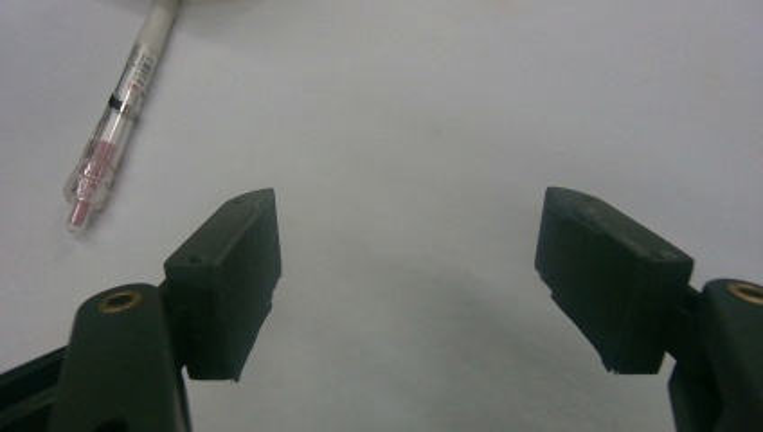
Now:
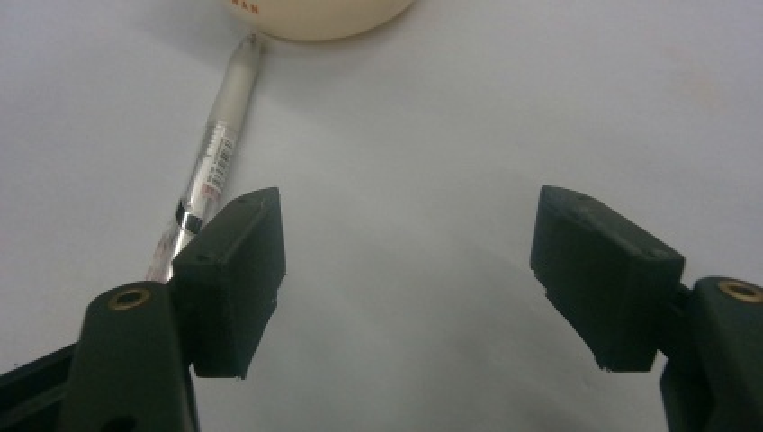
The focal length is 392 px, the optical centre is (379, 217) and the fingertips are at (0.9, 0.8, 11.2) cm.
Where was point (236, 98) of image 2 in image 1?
[157, 30]
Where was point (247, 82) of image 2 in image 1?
[165, 23]
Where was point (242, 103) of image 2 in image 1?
[161, 36]
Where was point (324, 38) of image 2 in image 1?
out of view
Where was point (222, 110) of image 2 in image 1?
[146, 35]
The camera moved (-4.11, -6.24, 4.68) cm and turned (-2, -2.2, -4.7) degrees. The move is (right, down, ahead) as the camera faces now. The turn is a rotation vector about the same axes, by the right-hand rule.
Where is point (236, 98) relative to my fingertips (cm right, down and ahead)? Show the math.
Same point in image 1: (157, 30)
Lens distortion: small
With the camera's turn undone = (157, 30) rotated by (2, 2.2, 4.7) degrees = (189, 0)
Parallax in y = 0 − 98 = -98 px
Pixels from centre = 0 − 217 = -217 px
Depth = (focal length × move down − pixels from centre × move ahead) / parallax = (392 × (-6.24) − (-217) × 4.68) / (-98) = (-2446.08 − (-1015.56)) / (-98) = -1430.52 / (-98) = 14.6 cm
Right of the camera = (x − centre x) × depth / focal length = (236 − 379) × 14.6 / 392 = -5.3 cm
Down from the camera = (y − centre y) × depth / focal length = (98 − 217) × 14.6 / 392 = -4.4 cm
Offset = (right, down, depth) − fingertips = (-5.3, -4.4, 14.6) − (0.9, 0.8, 11.2) = (-6.2, -5.2, 3.4) cm
Would closing now pinch that exact spot? no
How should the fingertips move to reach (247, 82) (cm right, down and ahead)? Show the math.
Same point in image 1: (165, 23)
Lens distortion: small
With the camera's turn undone = (165, 23) rotated by (2, 2.2, 4.7) degrees = (197, -7)
Parallax in y = -7 − 82 = -89 px
Pixels from centre = -7 − 217 = -224 px
Depth = (focal length × move down − pixels from centre × move ahead) / parallax = (392 × (-6.24) − (-224) × 4.68) / (-89) = (-2446.08 − (-1048.32)) / (-89) = -1397.76 / (-89) = 15.7 cm
Right of the camera = (x − centre x) × depth / focal length = (247 − 379) × 15.7 / 392 = -5.3 cm
Down from the camera = (y − centre y) × depth / focal length = (82 − 217) × 15.7 / 392 = -5.4 cm
Offset = (right, down, depth) − fingertips = (-5.3, -5.4, 15.7) − (0.9, 0.8, 11.2) = (-6.2, -6.2, 4.5) cm
Would closing now pinch that exact spot? no
